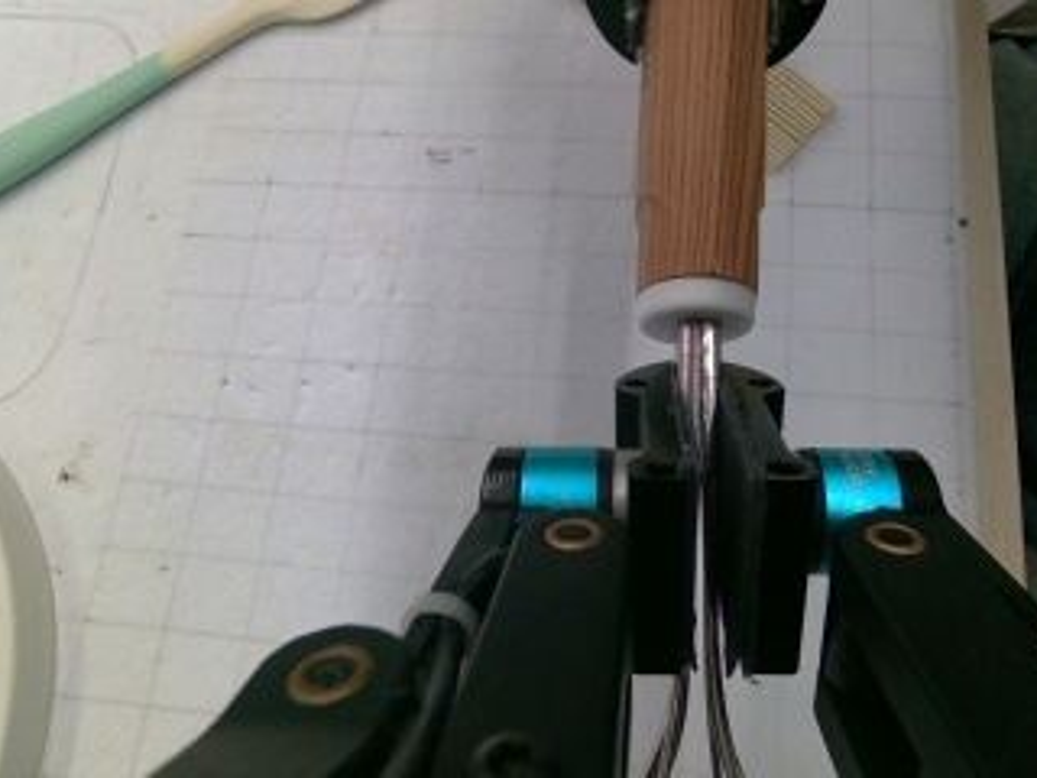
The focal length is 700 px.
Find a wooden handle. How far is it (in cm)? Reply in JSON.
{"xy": [698, 202], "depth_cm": 8.8}
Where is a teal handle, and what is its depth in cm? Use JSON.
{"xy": [46, 137], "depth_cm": 22.8}
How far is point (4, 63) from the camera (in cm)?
24.5
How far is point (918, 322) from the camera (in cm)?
19.7
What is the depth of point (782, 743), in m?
0.172
